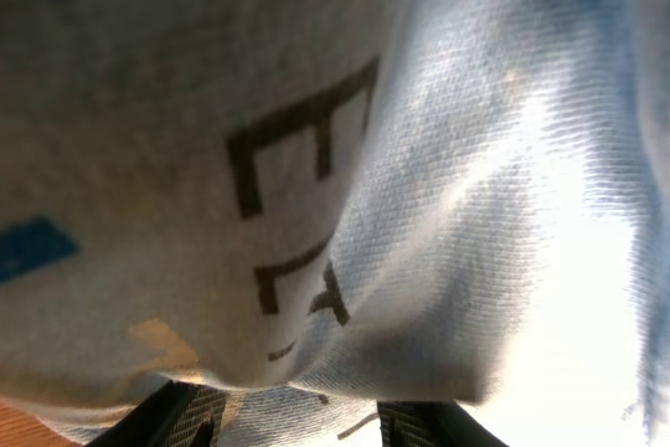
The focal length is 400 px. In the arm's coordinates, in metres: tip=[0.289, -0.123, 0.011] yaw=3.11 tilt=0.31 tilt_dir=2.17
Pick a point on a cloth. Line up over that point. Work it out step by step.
Cloth: at (320, 205)
Where the gripper would land: (300, 367)
Gap right in the picture ≈ 0.005 m
Gap up in the picture ≈ 0.045 m
Picture right, in the arm's axes = (cos(yaw), sin(yaw)) = (cos(3.11), sin(3.11)) = (-1.000, 0.032)
Picture up, in the arm's axes = (-sin(yaw), cos(yaw)) = (-0.032, -1.000)
Move = gap right × picture right + gap up × picture up = 0.005 × (-1.000, 0.032) + 0.045 × (-0.032, -1.000) = (-0.006, -0.045) m
Target = tip + move = (0.289, -0.123) + (-0.006, -0.045) = (0.283, -0.168) m
Distance to move = √((-0.006)² + (-0.045)²) = 0.045 m
Already lined up (within 0.02 m)? 0.045 ≥ 0.02, so no
